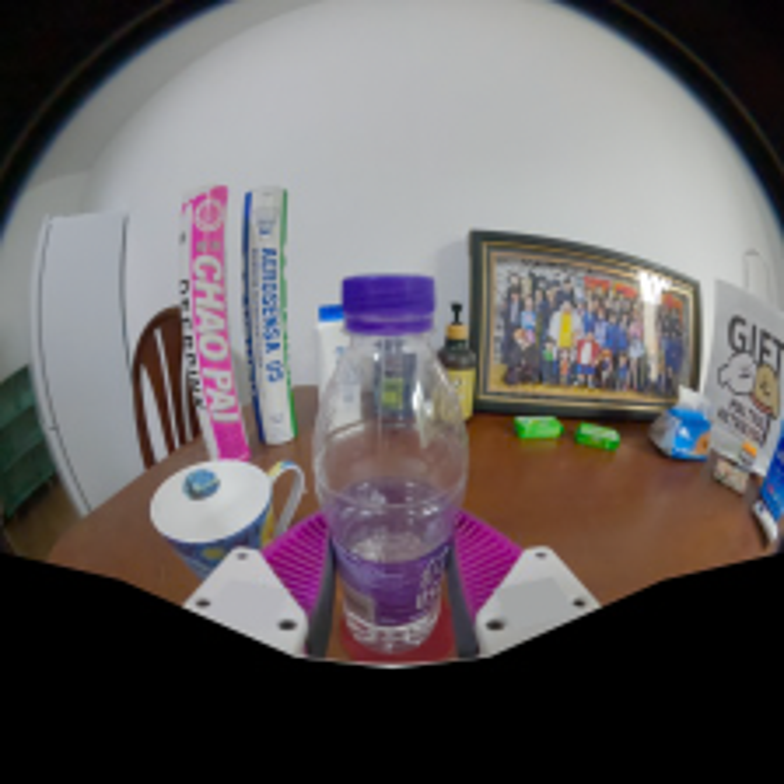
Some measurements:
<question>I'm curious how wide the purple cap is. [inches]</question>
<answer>0.6 inches.</answer>
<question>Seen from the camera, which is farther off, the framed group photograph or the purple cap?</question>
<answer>The framed group photograph.</answer>
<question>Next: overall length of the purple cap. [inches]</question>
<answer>1.0 inches.</answer>
